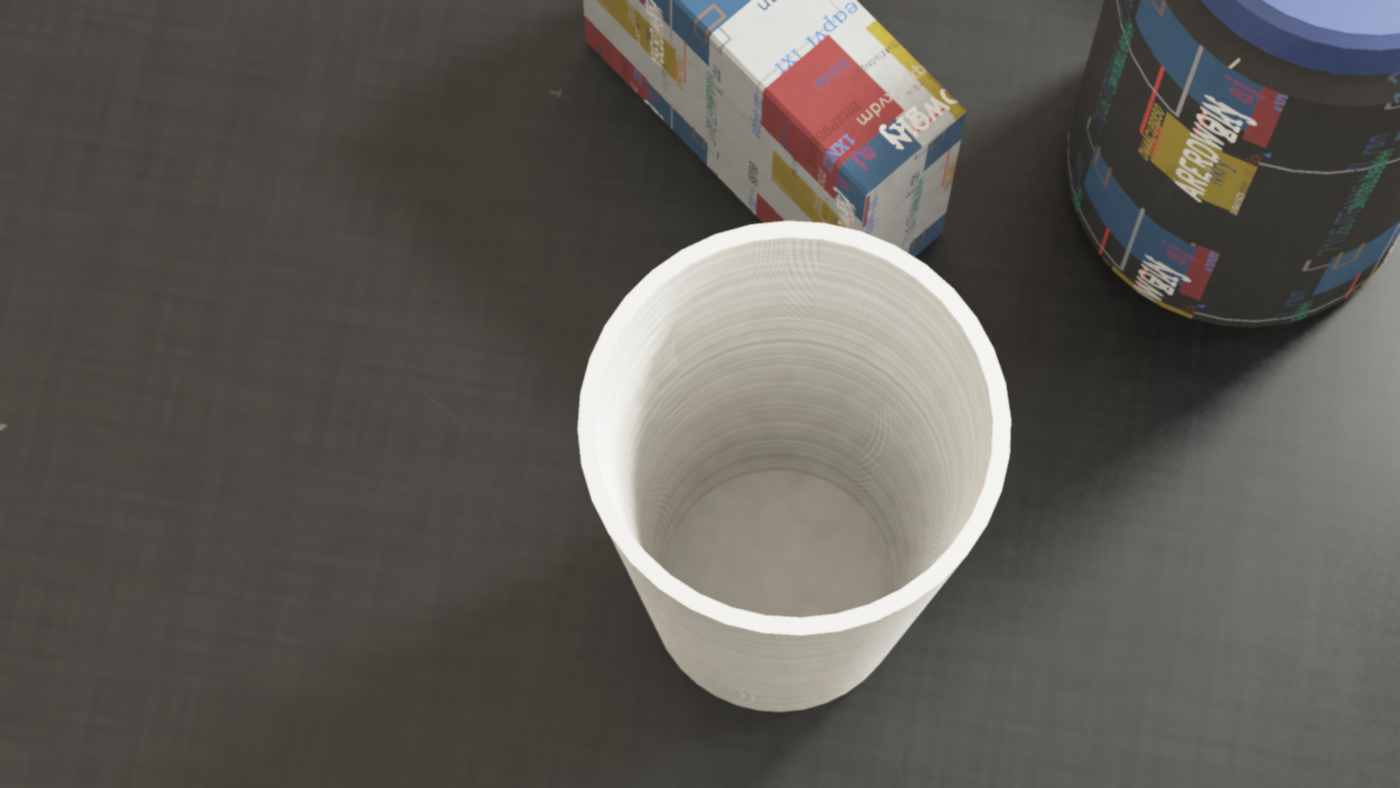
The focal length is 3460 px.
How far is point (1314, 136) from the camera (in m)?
0.624
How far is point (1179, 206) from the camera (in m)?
0.677
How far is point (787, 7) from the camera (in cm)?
67.8
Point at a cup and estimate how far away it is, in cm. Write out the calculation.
Position in the image: (791, 453)
Endpoints: (701, 241), (899, 638)
Apparent size = √((899 - 701)² + (638 - 241)²) = 444 px
True size ≈ 8.3 cm
Distance from the camera = focal length · true size / apparent size = 3460 · 8.3 / 444 = 64.7 cm
